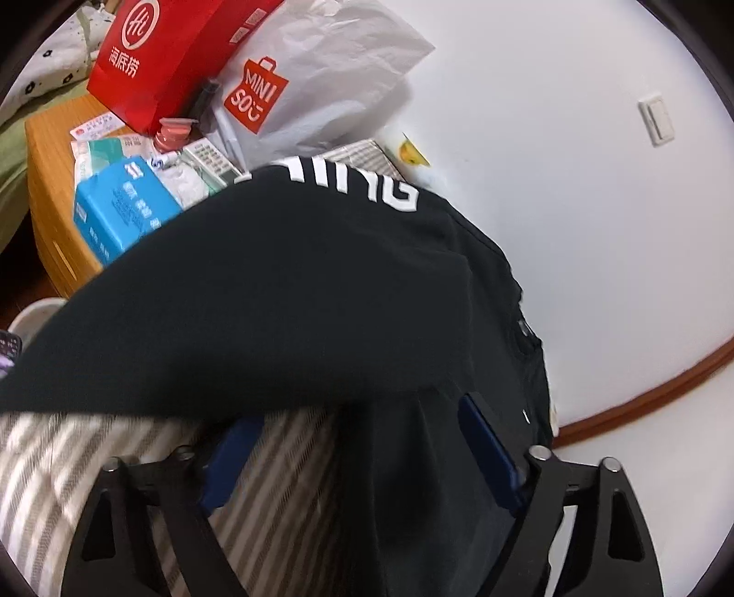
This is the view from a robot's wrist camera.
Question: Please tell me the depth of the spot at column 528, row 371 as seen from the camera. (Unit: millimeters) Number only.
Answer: 492

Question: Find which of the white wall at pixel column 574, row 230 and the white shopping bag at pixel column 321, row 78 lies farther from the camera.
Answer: white wall

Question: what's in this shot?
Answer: A gripper over a striped bed with a black garment in front of it, next to a wooden nightstand holding shopping bags, a blue box and other small items, against a white wall.

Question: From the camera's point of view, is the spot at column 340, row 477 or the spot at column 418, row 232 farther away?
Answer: spot at column 418, row 232

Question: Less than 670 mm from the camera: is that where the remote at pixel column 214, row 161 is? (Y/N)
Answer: Y

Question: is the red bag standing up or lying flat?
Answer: standing up

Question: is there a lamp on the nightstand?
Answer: No, there's no lamp visible on it.

